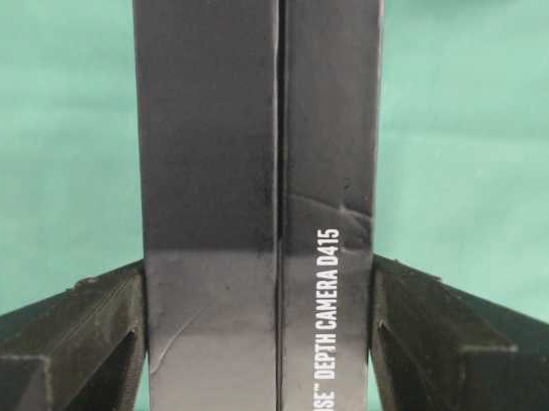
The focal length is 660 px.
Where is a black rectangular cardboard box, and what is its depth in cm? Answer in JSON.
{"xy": [206, 55], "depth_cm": 11.8}
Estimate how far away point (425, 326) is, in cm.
10.9
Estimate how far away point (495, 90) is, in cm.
39.5
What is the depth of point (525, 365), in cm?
8.7
